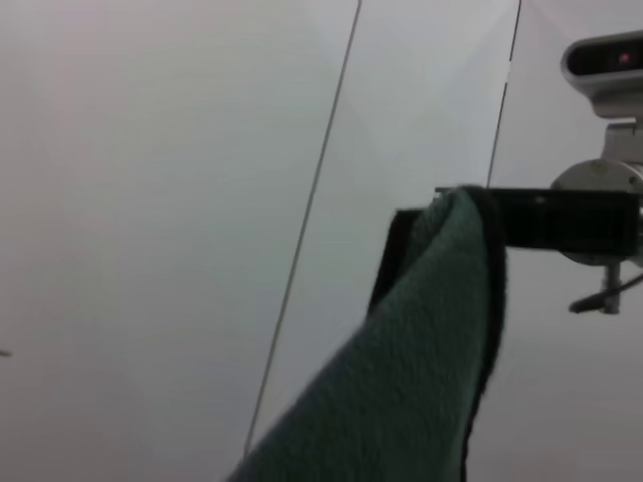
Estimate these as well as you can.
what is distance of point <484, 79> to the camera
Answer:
91.8 cm
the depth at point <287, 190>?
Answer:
65.6 cm
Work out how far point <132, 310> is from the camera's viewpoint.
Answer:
53.4 cm
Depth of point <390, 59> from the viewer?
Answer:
77.5 cm
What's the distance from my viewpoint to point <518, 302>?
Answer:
87.9 cm
